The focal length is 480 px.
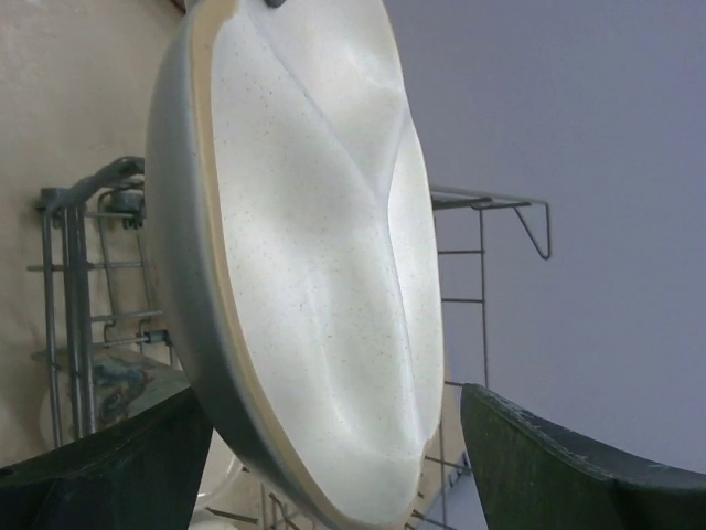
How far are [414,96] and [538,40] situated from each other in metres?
0.185

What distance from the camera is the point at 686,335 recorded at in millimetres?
612

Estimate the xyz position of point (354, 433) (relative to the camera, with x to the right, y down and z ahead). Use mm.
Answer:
(0, 52, 147)

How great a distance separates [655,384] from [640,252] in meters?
0.192

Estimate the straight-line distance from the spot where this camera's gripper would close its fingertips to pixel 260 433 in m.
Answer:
0.049

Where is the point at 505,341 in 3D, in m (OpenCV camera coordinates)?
(0.244, 0.123, 0.770)

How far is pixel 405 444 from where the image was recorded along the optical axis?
6.33 inches

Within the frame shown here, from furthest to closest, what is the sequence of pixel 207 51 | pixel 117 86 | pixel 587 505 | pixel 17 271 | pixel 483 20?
pixel 483 20 > pixel 117 86 > pixel 17 271 > pixel 207 51 > pixel 587 505

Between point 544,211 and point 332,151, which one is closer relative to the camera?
point 332,151

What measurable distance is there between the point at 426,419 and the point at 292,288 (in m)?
0.083

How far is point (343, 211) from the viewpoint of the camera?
6.17 inches

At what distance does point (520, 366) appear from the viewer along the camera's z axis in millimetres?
770

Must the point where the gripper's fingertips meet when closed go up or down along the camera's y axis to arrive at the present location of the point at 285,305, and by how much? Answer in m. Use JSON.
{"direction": "up", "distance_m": 0.027}

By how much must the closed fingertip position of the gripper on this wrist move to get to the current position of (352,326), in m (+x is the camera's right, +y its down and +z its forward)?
(0.005, -0.018, 0.011)

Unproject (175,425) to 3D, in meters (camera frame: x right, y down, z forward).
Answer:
(-0.040, 0.036, 0.105)

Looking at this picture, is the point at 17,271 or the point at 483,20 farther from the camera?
the point at 483,20

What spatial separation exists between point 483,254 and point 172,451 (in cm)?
66.2

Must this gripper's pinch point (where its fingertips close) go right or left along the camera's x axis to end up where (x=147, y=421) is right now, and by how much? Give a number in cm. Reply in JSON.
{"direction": "left", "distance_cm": 3.9}

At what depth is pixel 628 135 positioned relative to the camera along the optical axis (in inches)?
22.61

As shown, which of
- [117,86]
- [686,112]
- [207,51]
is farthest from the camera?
[686,112]

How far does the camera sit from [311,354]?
0.140 meters

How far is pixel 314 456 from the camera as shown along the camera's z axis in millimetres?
123

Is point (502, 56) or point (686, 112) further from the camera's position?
point (502, 56)

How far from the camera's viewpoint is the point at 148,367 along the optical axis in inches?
12.57

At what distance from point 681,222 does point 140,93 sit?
2.006 ft

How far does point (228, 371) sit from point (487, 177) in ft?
2.148

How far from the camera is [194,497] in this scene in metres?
0.119
